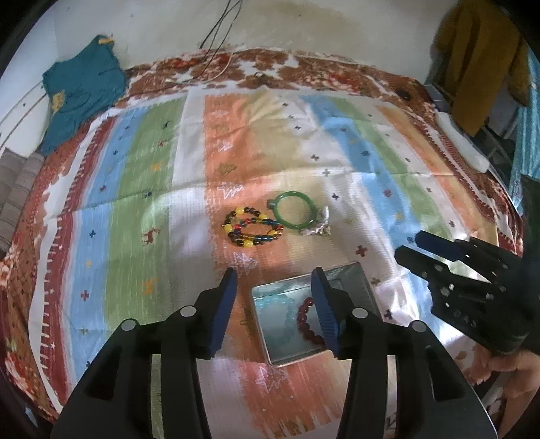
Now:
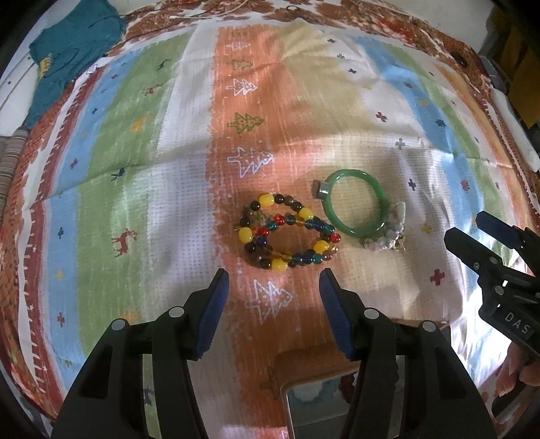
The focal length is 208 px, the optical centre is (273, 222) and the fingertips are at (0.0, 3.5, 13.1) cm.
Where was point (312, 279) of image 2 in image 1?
[268, 252]
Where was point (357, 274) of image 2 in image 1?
[298, 249]
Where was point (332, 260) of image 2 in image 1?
[280, 240]
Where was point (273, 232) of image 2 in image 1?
[244, 227]
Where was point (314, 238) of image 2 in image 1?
[269, 230]
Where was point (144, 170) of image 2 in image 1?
[166, 193]
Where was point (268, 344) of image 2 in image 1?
[243, 292]
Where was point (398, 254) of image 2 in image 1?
[326, 238]
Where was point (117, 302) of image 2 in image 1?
[142, 274]
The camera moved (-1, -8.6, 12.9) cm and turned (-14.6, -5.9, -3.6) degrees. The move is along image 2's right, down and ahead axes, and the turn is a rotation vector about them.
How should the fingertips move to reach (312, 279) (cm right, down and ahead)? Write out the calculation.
Match in image 1: (268, 252)
Lens distortion: small
With the camera's turn undone = (268, 252) rotated by (14.6, 5.9, 3.6) degrees = (289, 199)
Disparity in y = 199 - 279 = -80 px
Pixels from centre = 199 - 222 = -23 px
Depth = (focal length * move down - pixels from centre * move ahead) / disparity = (208 * (-8.6) - (-23) * 12.9) / (-80) = (-1788.8 - (-296.7)) / (-80) = -1492.1 / (-80) = 18.7 cm
Right of the camera ~ 3.6 cm
Down from the camera ~ 5.2 cm
From the fingertips = (right, down, depth) - fingertips = (3.6, 5.2, 18.7) - (0.0, 3.5, 13.1) = (3.6, 1.7, 5.6) cm
Between the fingers? no
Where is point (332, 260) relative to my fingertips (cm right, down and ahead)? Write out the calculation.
Match in image 1: (280, 240)
Lens distortion: small
With the camera's turn undone = (280, 240) rotated by (14.6, 5.9, 3.6) degrees = (302, 188)
Disparity in y = 188 - 260 = -72 px
Pixels from centre = 188 - 222 = -34 px
Depth = (focal length * move down - pixels from centre * move ahead) / disparity = (208 * (-8.6) - (-34) * 12.9) / (-72) = (-1788.8 - (-438.6)) / (-72) = -1350.2 / (-72) = 18.8 cm
Right of the camera ~ 5.5 cm
Down from the camera ~ 3.5 cm
From the fingertips = (right, down, depth) - fingertips = (5.5, 3.5, 18.8) - (0.0, 3.5, 13.1) = (5.5, 0.0, 5.7) cm
Between the fingers? no
